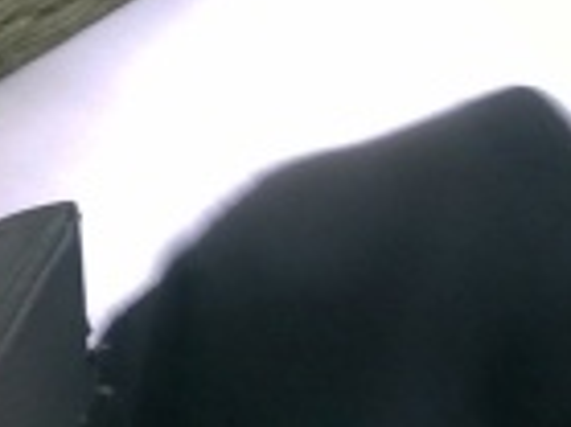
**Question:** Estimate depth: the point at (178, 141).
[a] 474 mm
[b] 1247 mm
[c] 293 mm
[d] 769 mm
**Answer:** c

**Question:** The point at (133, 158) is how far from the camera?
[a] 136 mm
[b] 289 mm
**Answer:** b

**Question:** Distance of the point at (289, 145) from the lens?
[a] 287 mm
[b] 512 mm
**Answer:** a

